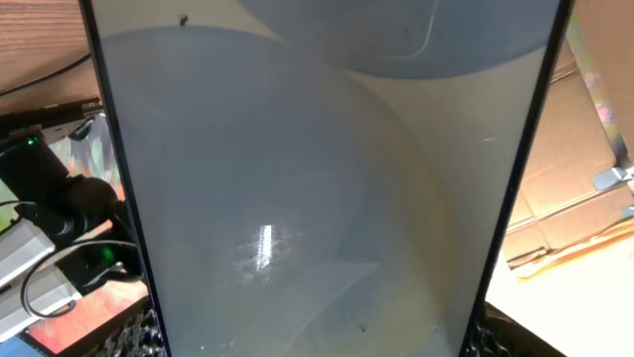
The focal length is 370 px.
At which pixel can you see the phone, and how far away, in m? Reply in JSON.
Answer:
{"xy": [321, 206], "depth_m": 0.073}

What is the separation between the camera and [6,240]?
475 mm

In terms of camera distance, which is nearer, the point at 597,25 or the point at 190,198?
the point at 190,198

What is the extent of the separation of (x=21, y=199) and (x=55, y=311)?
175mm

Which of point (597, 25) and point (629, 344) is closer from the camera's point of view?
point (597, 25)

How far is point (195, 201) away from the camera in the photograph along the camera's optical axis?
7.4cm

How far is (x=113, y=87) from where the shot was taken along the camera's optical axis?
6.6 centimetres

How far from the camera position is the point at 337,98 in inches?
2.57

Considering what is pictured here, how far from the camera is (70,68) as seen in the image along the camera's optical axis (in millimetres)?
422

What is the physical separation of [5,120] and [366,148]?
519mm

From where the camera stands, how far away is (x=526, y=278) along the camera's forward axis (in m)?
0.998

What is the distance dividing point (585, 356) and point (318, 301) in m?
1.329

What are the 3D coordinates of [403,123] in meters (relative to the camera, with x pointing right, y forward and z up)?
(0.015, 0.066, 0.010)

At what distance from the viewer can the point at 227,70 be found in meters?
0.064

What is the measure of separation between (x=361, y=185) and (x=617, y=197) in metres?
1.084

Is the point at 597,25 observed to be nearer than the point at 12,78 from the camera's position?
No

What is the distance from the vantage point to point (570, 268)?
965 millimetres

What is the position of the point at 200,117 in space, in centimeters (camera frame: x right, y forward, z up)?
(-2.1, 6.7, 1.1)
